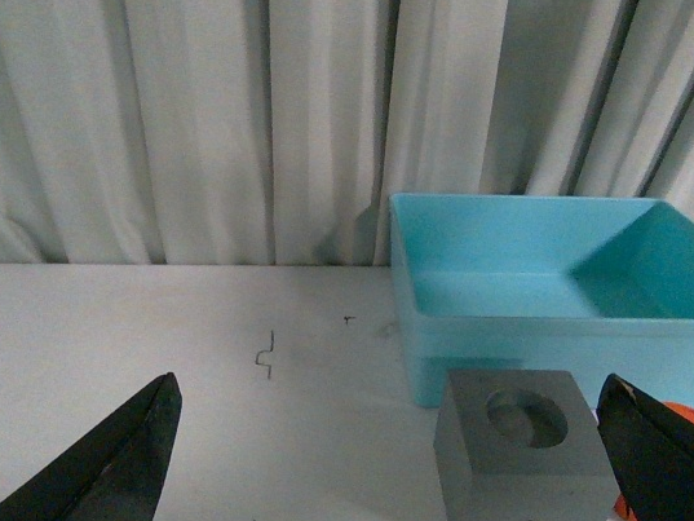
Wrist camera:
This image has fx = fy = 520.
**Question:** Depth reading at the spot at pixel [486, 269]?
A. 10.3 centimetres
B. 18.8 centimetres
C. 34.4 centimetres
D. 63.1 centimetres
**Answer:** D

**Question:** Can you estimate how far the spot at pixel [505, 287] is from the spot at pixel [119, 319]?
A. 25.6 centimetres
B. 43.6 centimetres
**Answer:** B

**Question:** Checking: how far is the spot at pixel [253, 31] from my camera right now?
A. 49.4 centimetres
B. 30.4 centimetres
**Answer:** A

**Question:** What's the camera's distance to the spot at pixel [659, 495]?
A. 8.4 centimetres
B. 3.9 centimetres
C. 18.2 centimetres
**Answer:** A

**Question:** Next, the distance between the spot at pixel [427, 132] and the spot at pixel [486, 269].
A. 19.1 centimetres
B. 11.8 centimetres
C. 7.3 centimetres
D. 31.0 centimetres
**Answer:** A

